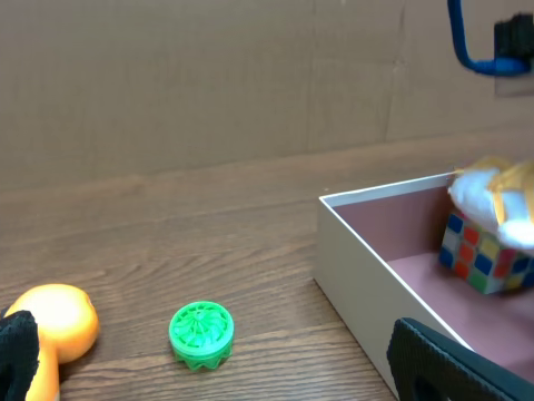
how wide the green round cap is?
A. 2.7 cm
B. 4.9 cm
B.
In the actual world, the coloured cube located at column 495, row 266 is how far from the green round cap located at column 200, row 323?
A. 11.8 cm
B. 25.2 cm
B.
What distance is there between the box located at column 382, row 277 and the orange toy located at column 57, row 302?
A. 5.5 cm
B. 23.2 cm
C. 11.3 cm
B.
